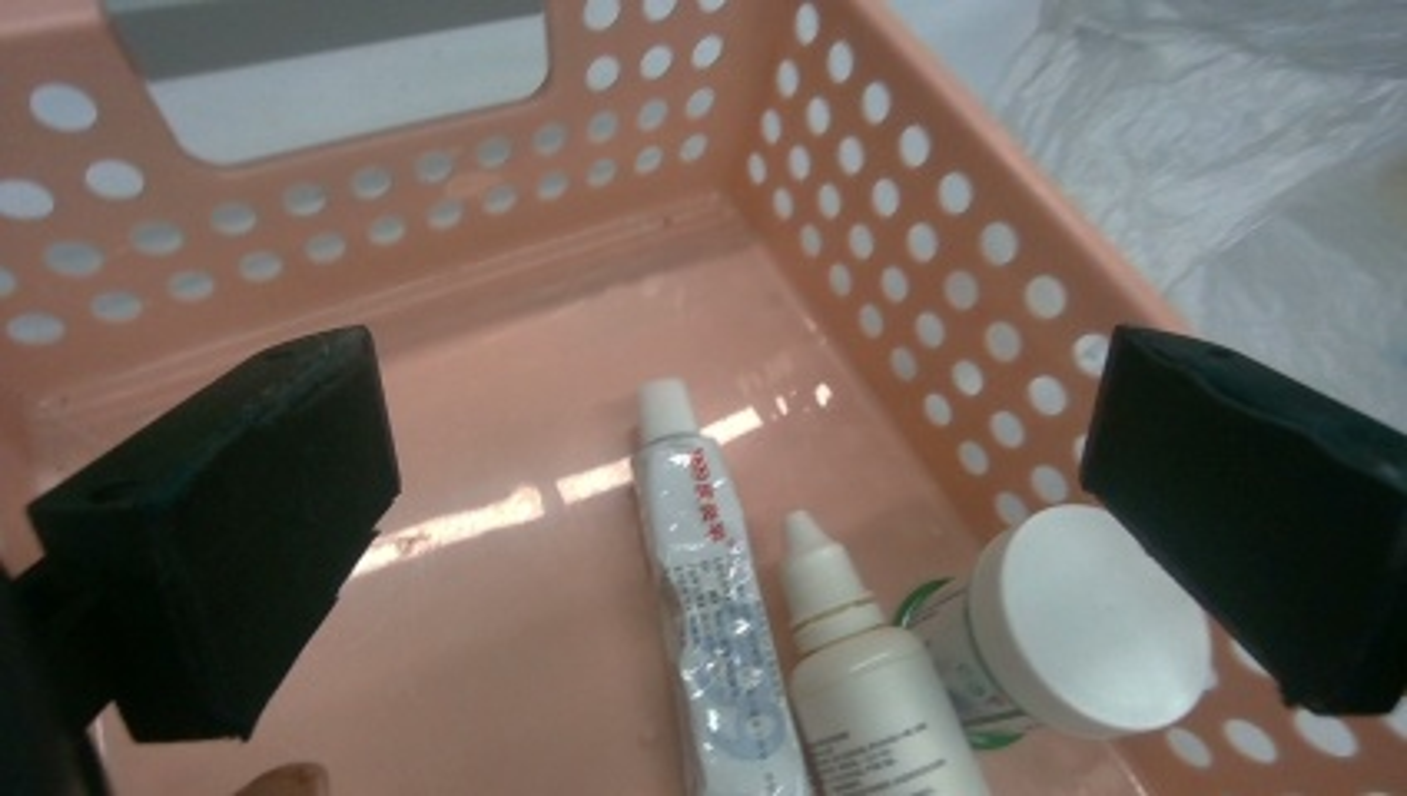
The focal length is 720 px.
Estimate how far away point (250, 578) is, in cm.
6.1
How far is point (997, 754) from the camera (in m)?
0.17
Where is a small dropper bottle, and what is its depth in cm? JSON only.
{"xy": [864, 664], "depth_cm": 14.1}
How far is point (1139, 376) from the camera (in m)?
0.08
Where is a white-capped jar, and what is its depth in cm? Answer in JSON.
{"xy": [1086, 621], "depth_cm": 12.7}
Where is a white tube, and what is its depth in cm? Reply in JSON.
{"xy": [705, 582], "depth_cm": 15.7}
